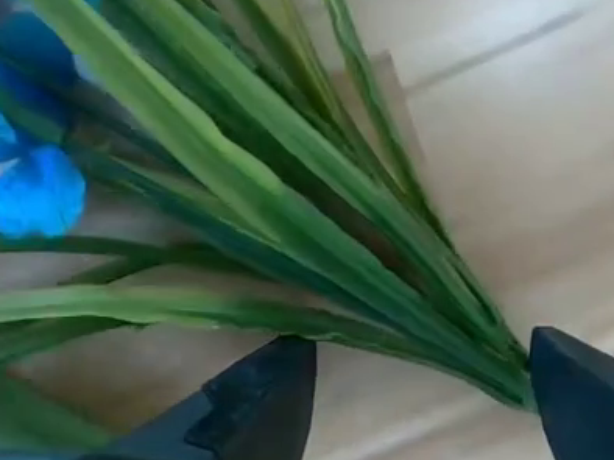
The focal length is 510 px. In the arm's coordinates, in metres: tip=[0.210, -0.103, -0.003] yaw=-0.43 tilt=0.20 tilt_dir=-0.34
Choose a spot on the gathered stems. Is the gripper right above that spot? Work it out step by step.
Gathered stems: pixel (482, 346)
Where the gripper would land: (430, 353)
Offset right in the image ≈ 0.012 m
Offset up in the image ≈ 0.001 m
Image right, in the arm's axes = (cos(yaw), sin(yaw)) = (cos(-0.43), sin(-0.43)) = (0.909, -0.417)
Image up, in the arm's axes = (-sin(yaw), cos(yaw)) = (0.417, 0.909)
Move = offset right × image right + offset up × image up = 0.012 × (0.909, -0.417) + 0.001 × (0.417, 0.909) = (0.011, -0.004) m
New position = tip + move = (0.210, -0.103) + (0.011, -0.004) = (0.221, -0.107) m
Distance to move = √(0.011² + (-0.004)²) = 0.012 m
Lined up (within 0.02 m)? 0.012 < 0.02, so yes
